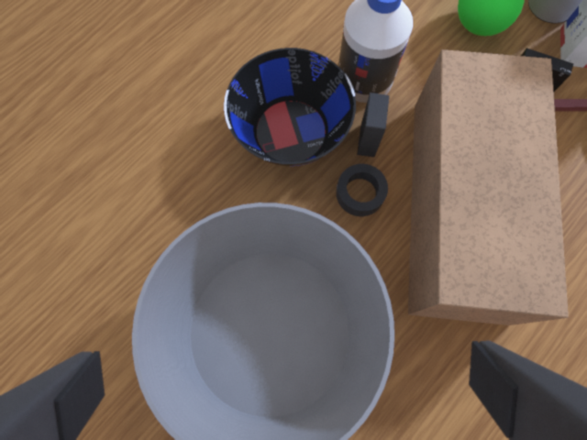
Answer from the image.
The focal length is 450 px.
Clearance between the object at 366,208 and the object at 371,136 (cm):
1.7
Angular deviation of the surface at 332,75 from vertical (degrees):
19
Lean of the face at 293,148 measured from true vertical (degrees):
90
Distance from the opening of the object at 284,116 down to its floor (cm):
5.6
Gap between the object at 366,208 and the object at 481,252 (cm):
2.8
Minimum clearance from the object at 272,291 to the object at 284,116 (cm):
5.3
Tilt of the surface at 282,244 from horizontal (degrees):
71
